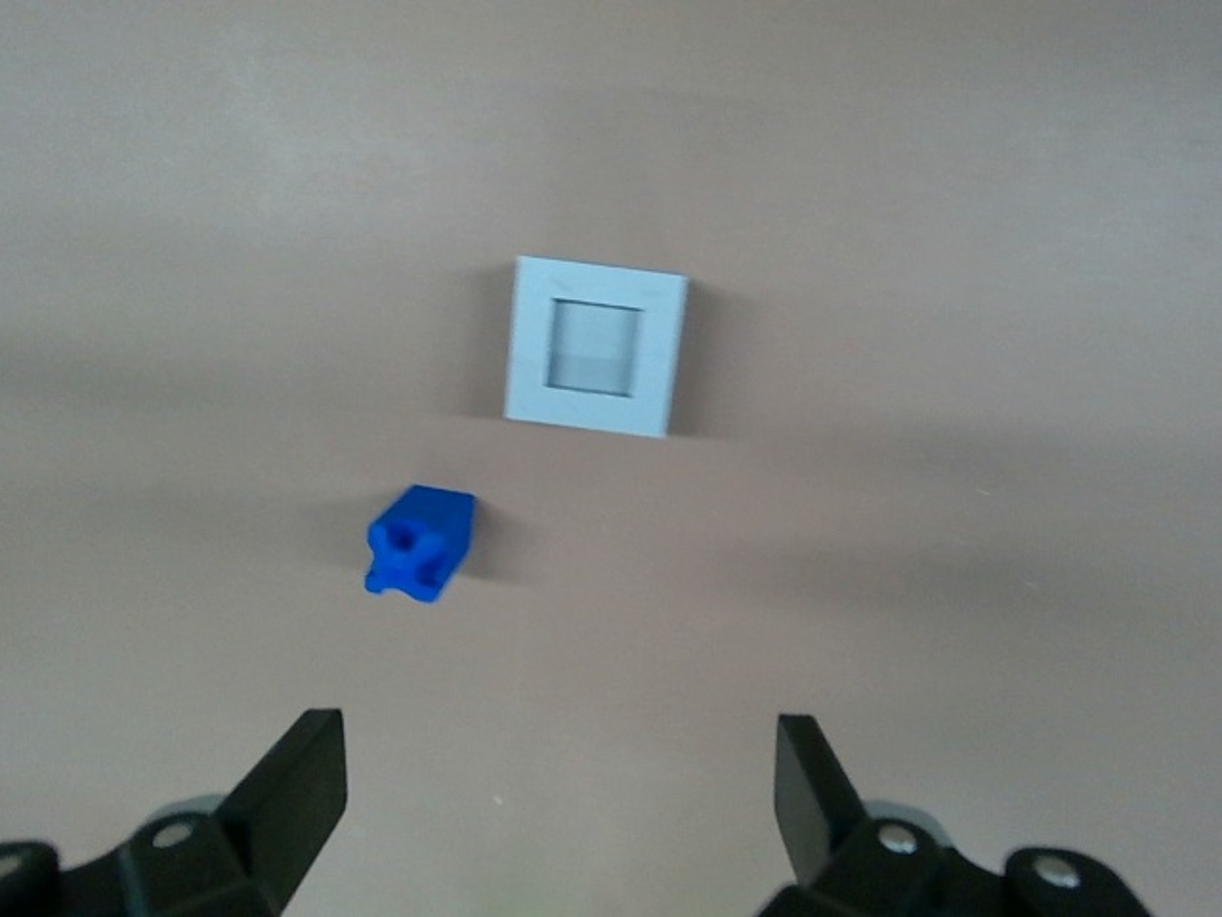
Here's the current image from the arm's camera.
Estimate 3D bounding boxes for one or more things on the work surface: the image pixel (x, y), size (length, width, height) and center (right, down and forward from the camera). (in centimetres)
1. blue plastic block: [417, 543]; [5.2, 4.5, 8.7]; [-11.9, 5.0, 47.6] cm

